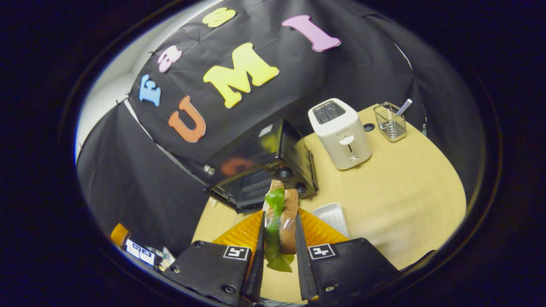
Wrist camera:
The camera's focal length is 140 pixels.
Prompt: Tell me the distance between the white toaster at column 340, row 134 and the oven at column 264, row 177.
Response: around 0.329 meters

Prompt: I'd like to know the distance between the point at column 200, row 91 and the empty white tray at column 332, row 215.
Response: around 0.894 meters

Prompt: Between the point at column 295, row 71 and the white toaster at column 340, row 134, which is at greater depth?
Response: the point at column 295, row 71

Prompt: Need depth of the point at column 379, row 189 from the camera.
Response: around 0.260 meters

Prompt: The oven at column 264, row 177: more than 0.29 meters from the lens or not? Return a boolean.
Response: true

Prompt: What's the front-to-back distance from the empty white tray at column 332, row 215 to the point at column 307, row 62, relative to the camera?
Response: around 0.168 meters

